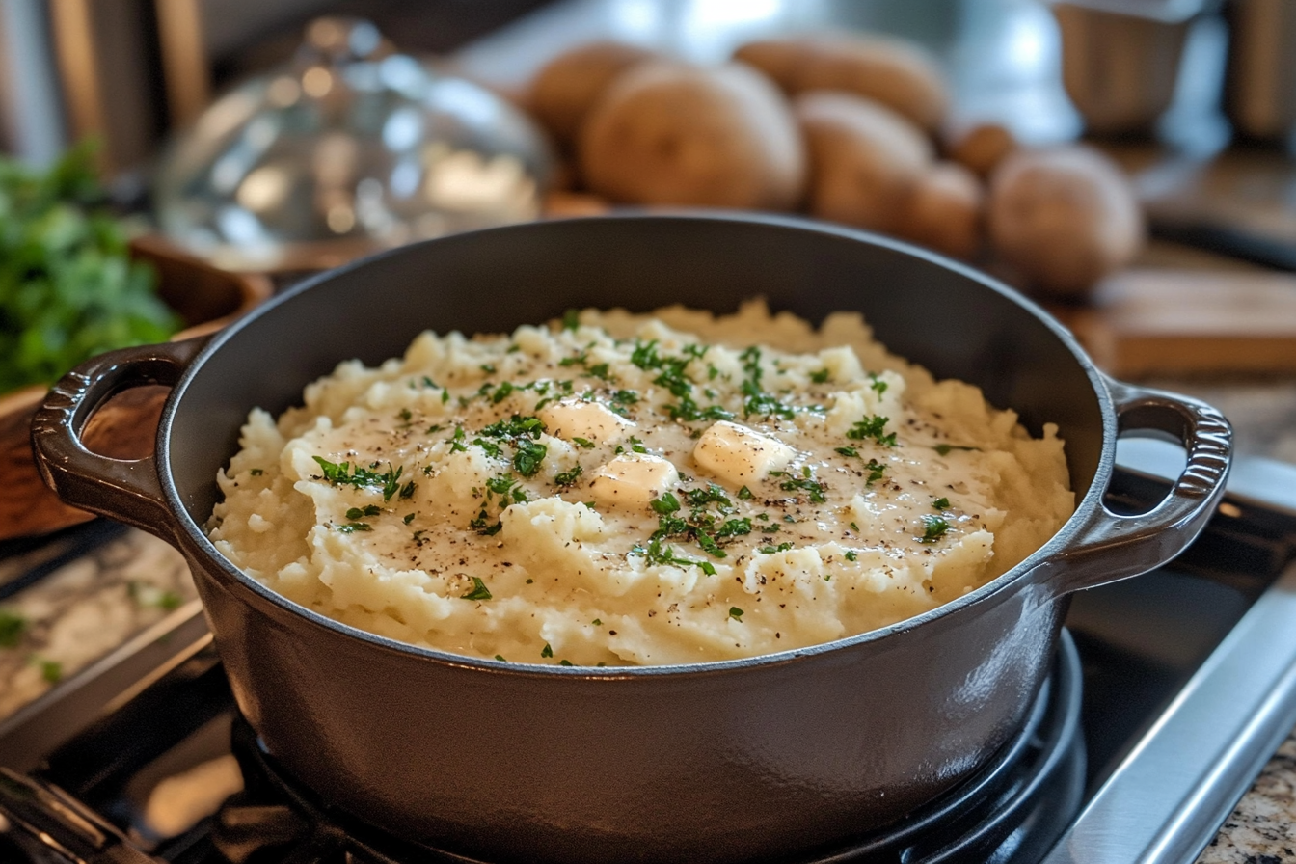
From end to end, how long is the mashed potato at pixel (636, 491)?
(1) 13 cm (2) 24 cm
2
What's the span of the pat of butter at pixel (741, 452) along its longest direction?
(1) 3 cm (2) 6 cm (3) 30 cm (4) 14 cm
1
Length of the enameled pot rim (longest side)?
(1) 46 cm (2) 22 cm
2
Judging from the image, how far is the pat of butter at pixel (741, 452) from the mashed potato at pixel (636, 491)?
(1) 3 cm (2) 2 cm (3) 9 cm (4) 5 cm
1
